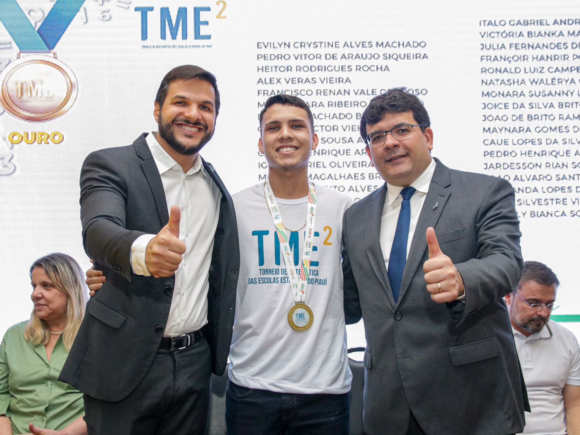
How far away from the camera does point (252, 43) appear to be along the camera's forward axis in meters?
3.44

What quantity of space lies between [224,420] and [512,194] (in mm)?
2347

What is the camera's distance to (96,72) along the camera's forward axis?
343 centimetres

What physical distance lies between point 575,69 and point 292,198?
2.39 m

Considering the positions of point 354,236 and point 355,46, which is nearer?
point 354,236

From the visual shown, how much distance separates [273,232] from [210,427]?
166cm

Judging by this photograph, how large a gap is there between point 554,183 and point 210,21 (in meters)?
2.62

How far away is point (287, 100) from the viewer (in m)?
2.43

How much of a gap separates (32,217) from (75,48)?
121cm

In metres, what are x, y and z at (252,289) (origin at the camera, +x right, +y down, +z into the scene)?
(-0.17, 0.33, 2.24)

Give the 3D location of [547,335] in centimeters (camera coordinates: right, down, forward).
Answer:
(156, 72, 300)

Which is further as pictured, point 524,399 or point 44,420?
point 44,420

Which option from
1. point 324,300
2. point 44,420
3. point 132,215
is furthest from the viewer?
point 44,420

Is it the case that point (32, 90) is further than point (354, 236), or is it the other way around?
point (32, 90)

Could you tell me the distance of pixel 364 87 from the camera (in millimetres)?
3416

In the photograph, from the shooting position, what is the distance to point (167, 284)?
6.07ft

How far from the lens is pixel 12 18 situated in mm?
3419

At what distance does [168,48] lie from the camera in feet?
11.3

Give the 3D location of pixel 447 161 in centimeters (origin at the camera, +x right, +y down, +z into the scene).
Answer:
(108, -39, 339)

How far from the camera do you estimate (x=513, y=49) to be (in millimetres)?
3392

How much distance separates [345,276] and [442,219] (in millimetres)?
561

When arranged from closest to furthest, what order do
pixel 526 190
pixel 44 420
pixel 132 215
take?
pixel 132 215 < pixel 44 420 < pixel 526 190

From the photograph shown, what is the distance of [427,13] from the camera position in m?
3.45
